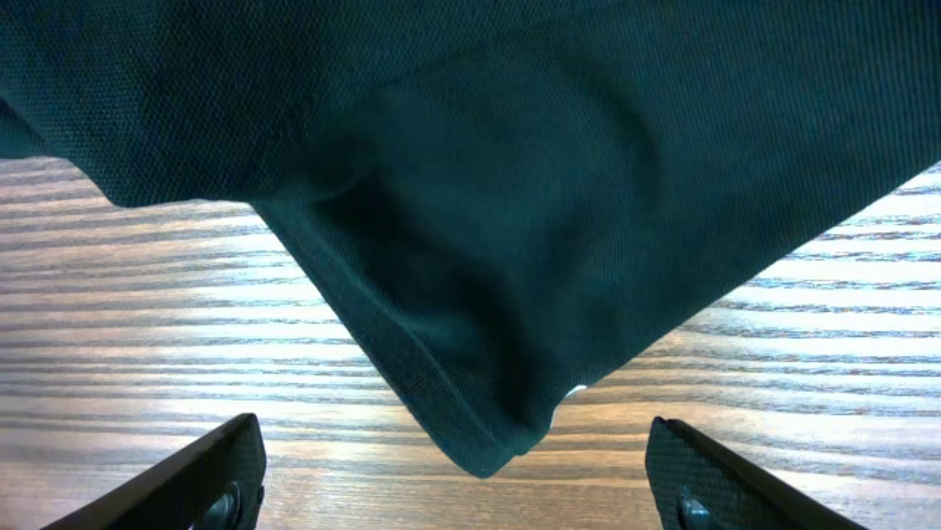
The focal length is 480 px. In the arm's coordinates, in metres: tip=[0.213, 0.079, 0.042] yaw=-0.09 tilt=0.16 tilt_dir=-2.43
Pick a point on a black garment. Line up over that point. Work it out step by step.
Black garment: at (527, 168)
Where the gripper would land: (485, 296)
Error right in the image: about 0.009 m
Error up in the image: about 0.038 m
Image right, in the arm's axes = (cos(yaw), sin(yaw)) = (cos(-0.09), sin(-0.09)) = (0.996, -0.090)
Image up, in the arm's axes = (-sin(yaw), cos(yaw)) = (0.090, 0.996)
Move = error right * image right + error up * image up = 0.009 * (0.996, -0.090) + 0.038 * (0.090, 0.996) = (0.012, 0.037) m
New position = tip + move = (0.213, 0.079) + (0.012, 0.037) = (0.225, 0.116) m
Length of the move = sqrt(0.012^2 + 0.037^2) = 0.039 m
Lined up to begin with (within 0.02 m)? 0.039 >= 0.02, so no
